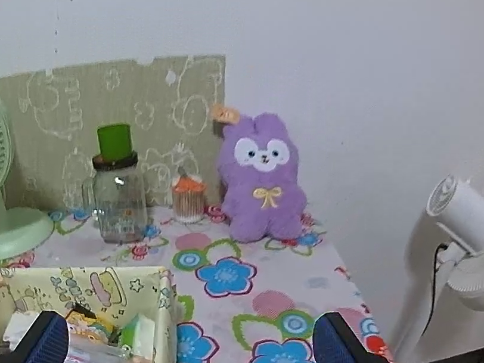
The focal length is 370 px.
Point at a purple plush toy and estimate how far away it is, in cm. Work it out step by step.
Pixel: (263, 202)
Edge pixels: (223, 181), (297, 174)
Span in the image = √((297 − 223)² + (181 − 174)²) = 74 px
Physical span ≈ 12.3 cm
Distance from the camera = focal length × physical span ÷ span in the image = 370 × 12.3 ÷ 74 = 61.5 cm
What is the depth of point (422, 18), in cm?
53.7
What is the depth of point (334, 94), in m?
0.62
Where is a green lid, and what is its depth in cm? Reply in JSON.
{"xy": [114, 137], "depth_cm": 53.1}
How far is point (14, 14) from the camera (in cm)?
54.8
